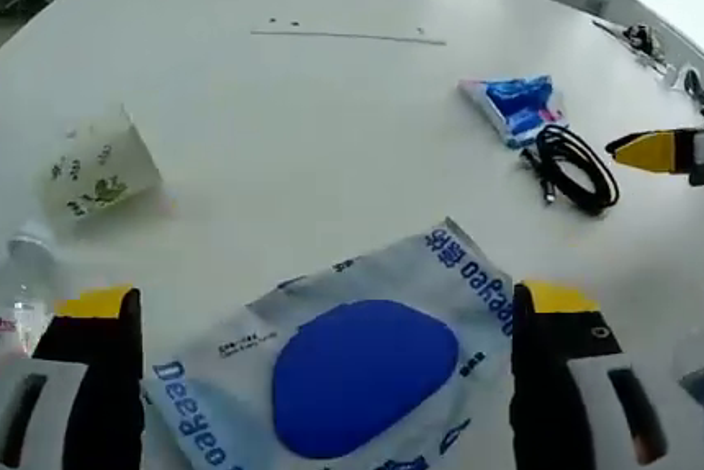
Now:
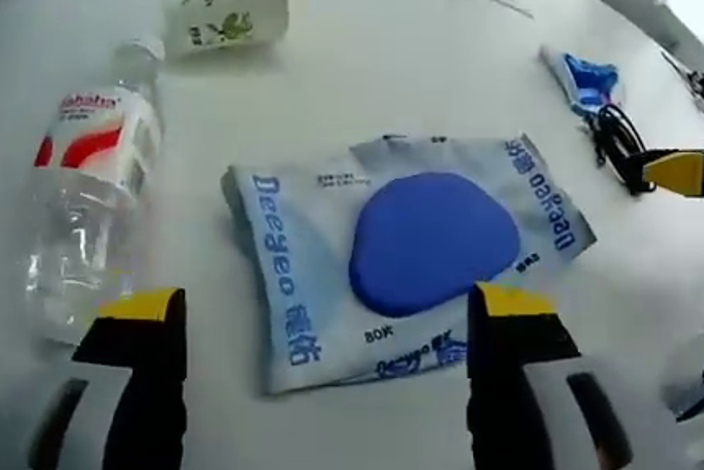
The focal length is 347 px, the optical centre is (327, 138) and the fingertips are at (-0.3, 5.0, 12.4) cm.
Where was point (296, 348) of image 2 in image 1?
out of view
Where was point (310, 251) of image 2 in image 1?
[231, 419]
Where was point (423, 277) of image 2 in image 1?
[353, 415]
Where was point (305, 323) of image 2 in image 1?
out of view
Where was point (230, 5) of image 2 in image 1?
[95, 173]
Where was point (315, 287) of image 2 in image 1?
[245, 449]
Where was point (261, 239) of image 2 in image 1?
[176, 427]
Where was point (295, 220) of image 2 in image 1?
[207, 395]
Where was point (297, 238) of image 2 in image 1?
[214, 411]
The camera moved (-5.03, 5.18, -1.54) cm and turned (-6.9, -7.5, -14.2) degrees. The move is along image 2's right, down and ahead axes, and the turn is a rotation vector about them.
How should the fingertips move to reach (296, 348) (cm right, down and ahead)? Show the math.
Match in image 1: out of view, so can't triangulate
Estimated depth ~ 12.3 cm
Right of the camera ~ -1.3 cm
Down from the camera ~ 8.6 cm
Offset = (right, down, depth) - fingertips = (-1.3, 8.6, 12.3) - (-0.3, 5.0, 12.4) = (-1.0, 3.6, -0.1) cm
Between the fingers? no
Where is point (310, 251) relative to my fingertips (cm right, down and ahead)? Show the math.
Match in image 1: (231, 419)
Lens distortion: too large to triangulate
Estimated depth ~ 15.5 cm
Right of the camera ~ -0.8 cm
Down from the camera ~ 5.2 cm
Offset = (right, down, depth) - fingertips = (-0.8, 5.2, 15.5) - (-0.3, 5.0, 12.4) = (-0.5, 0.2, 3.1) cm
Between the fingers? no
